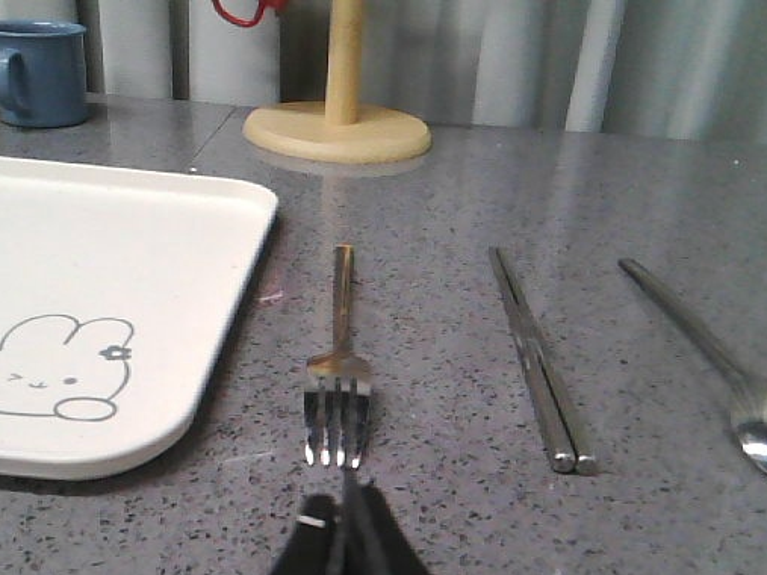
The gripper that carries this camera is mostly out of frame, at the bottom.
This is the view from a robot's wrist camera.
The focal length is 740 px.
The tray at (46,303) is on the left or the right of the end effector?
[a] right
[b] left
b
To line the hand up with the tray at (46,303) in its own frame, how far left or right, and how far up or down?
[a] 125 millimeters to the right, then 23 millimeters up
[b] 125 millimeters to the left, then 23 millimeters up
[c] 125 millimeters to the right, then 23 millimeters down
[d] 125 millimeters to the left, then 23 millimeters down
d
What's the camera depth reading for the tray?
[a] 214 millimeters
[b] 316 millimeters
b
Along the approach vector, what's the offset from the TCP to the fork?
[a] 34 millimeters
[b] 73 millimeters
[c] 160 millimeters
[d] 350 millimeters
c
